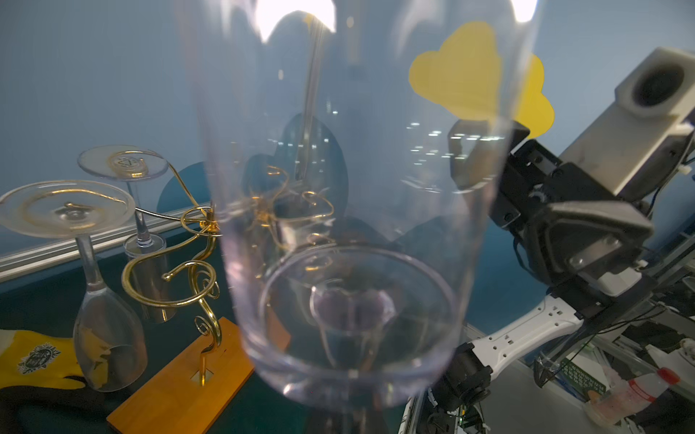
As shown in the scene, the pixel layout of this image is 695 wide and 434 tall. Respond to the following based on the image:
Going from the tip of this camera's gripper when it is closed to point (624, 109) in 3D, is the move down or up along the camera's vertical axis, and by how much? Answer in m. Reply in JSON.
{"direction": "up", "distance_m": 0.144}

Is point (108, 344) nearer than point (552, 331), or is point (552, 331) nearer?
point (108, 344)

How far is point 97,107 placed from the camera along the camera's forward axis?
0.429 m

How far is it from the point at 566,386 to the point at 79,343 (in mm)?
1026

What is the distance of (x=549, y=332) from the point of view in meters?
0.438

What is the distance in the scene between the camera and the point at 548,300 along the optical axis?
18.58 inches

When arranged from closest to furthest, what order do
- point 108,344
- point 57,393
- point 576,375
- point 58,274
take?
point 108,344 → point 57,393 → point 58,274 → point 576,375

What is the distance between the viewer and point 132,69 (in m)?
0.445

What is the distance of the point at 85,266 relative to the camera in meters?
0.205

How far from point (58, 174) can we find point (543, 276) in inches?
27.53

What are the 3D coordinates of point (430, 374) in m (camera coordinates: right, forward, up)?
(0.086, 0.237, -0.120)

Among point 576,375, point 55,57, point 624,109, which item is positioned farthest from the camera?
point 576,375

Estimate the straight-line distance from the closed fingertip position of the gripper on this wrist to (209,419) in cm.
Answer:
40.2

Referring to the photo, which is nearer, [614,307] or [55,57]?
[55,57]

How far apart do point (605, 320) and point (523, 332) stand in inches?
5.16

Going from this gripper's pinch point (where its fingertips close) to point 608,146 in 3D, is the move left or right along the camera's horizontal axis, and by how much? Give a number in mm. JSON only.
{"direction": "right", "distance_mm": 202}

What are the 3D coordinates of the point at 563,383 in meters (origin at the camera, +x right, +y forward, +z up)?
(0.621, 0.681, -0.368)

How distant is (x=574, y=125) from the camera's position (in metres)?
0.536

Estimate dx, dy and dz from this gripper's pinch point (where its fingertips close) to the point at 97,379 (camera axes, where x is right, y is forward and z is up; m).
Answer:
(-0.264, 0.169, -0.086)

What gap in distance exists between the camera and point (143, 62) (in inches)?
17.79

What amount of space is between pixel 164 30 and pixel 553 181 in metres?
0.653

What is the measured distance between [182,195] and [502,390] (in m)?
0.954

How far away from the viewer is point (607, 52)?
48.2cm

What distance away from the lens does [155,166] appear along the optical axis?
0.873 feet

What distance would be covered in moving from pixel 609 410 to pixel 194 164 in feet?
3.864

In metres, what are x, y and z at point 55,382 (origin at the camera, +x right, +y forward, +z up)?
(-0.412, 0.347, -0.185)

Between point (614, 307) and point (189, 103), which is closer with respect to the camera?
point (614, 307)
